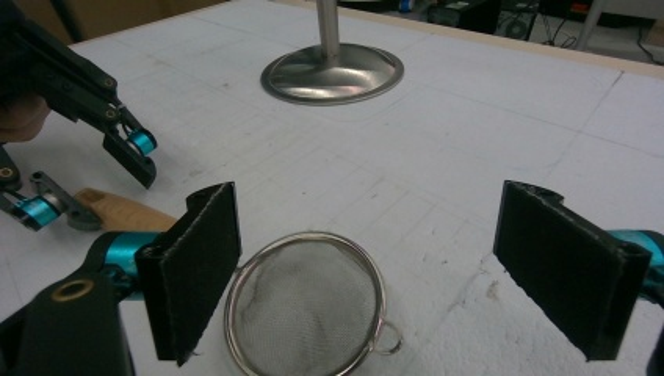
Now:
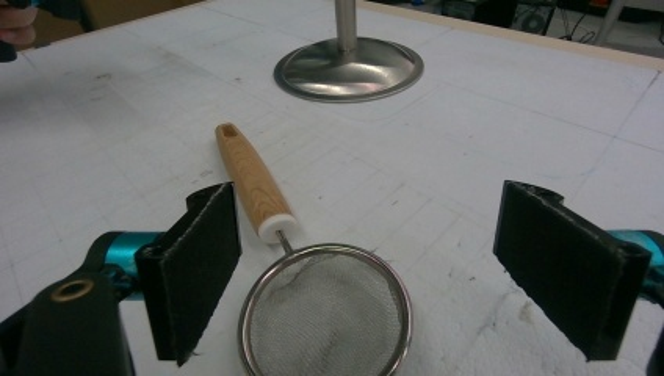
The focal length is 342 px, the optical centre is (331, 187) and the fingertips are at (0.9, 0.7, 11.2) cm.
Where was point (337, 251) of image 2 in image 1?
[319, 240]
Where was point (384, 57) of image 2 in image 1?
[366, 61]
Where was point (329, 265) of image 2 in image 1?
[311, 253]
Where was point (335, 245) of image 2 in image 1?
[318, 233]
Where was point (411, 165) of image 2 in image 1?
[390, 161]
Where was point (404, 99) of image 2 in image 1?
[385, 101]
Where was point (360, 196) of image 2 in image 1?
[342, 191]
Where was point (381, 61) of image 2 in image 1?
[363, 66]
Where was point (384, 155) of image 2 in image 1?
[365, 153]
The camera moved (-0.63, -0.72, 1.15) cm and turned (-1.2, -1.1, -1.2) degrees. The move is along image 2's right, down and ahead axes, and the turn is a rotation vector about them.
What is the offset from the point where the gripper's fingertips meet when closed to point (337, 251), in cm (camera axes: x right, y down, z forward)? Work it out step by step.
Same point in image 1: (319, 240)
Lens distortion: small
With the camera's turn undone = (319, 240) rotated by (1.2, 1.1, 1.2) degrees = (325, 232)
Shift in y = 232 - 251 = -19 px
Pixels from centre = 232 - 187 = 45 px
Depth = (focal length * move down - pixels from centre * move ahead) / shift = (342 * (-0.72) - 45 * 1.15) / (-19) = (-246.24 - 51.75) / (-19) = -297.99 / (-19) = 15.7 cm
Right of the camera = (x - centre x) * depth / focal length = (337 - 331) * 15.7 / 342 = 0.3 cm
Down from the camera = (y - centre y) * depth / focal length = (251 - 187) * 15.7 / 342 = 2.9 cm
From the fingertips = (right, down, depth) - fingertips = (0.3, 2.9, 15.7) - (0.9, 0.7, 11.2) = (-0.6, 2.2, 4.5) cm
Between the fingers? no
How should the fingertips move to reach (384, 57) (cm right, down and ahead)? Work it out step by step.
Same point in image 1: (366, 61)
Lens distortion: small
With the camera's turn undone = (366, 61) rotated by (1.2, 1.1, 1.2) degrees = (376, 53)
Shift in x = 376 - 384 = -8 px, too small to triangulate
Depth: about 33.5 cm
Right of the camera: about 5.2 cm
Down from the camera: about -12.9 cm
From the fingertips = (right, down, depth) - fingertips = (5.2, -12.9, 33.5) - (0.9, 0.7, 11.2) = (4.3, -13.6, 22.3) cm
Between the fingers? no
